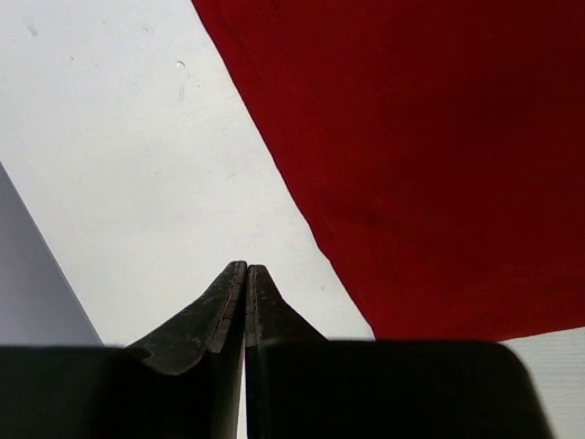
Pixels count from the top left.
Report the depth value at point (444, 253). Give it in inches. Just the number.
9.1

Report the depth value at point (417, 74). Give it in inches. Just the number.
8.0

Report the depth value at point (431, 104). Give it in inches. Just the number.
8.1

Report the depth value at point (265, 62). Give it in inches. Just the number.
8.9

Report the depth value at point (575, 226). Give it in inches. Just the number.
8.1

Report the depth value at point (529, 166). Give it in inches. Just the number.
7.9

